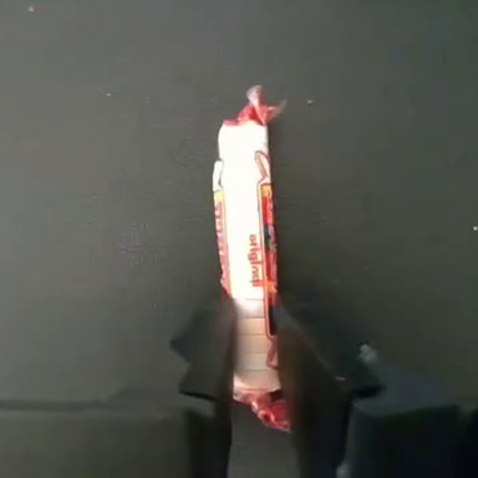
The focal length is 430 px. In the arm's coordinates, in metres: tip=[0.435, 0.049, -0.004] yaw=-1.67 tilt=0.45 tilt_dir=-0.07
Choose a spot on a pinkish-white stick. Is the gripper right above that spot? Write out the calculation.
Pinkish-white stick: pixel (246, 271)
Where the gripper would land: (256, 318)
Gap right in the image ≈ -0.003 m
Gap up in the image ≈ 0.011 m
Image right, in the arm's axes = (cos(yaw), sin(yaw)) = (cos(-1.67), sin(-1.67)) = (-0.099, -0.995)
Image up, in the arm's axes = (-sin(yaw), cos(yaw)) = (0.995, -0.099)
Move = gap right * image right + gap up * image up = -0.003 * (-0.099, -0.995) + 0.011 * (0.995, -0.099) = (0.011, 0.002) m
Goal = tip + move = (0.435, 0.049) + (0.011, 0.002) = (0.446, 0.051) m
Length of the move = sqrt(0.011^2 + 0.002^2) = 0.011 m
Lined up (within 0.02 m)? 0.011 < 0.02, so yes
